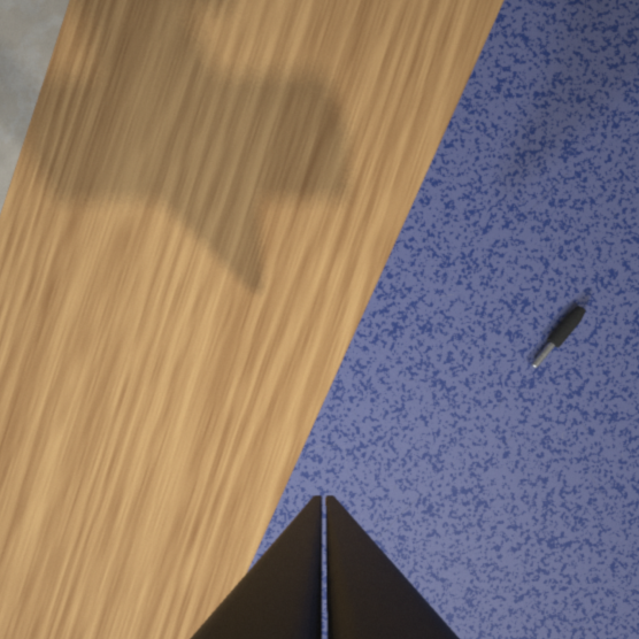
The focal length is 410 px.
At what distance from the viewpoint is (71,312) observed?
0.833 feet

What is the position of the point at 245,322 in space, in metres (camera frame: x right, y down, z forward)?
(-0.045, 0.002, 0.253)

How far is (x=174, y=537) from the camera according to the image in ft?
0.833

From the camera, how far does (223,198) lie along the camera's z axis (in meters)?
0.253

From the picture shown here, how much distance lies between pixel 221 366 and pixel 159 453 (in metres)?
0.066

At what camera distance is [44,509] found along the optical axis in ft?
0.834

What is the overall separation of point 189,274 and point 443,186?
164 mm

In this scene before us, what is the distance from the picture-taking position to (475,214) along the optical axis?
251 millimetres

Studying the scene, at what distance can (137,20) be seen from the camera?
253 mm

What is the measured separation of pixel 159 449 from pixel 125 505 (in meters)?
0.040

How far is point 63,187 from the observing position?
254 millimetres

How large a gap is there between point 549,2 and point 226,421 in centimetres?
32.1

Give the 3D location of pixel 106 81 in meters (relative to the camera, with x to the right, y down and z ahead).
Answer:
(-0.130, -0.146, 0.253)

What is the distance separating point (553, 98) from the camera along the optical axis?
25.1 cm

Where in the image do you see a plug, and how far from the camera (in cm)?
(561, 333), 24.3 cm
